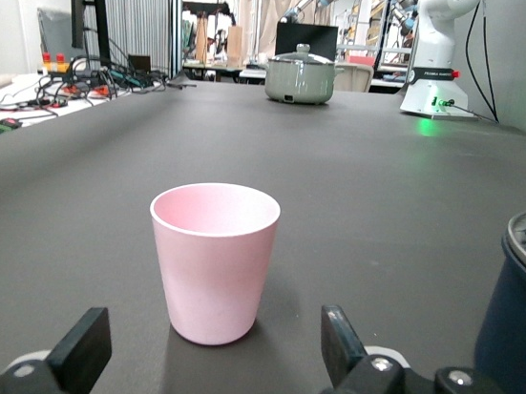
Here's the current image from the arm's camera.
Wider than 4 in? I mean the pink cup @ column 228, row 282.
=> no
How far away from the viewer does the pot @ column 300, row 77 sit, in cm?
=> 123.7 cm from the camera.
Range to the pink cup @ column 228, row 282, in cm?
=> It's about 20.2 cm away.
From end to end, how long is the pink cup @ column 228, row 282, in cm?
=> Probably 10.1 cm.
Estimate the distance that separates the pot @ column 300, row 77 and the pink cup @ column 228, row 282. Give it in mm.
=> roughly 1141 mm
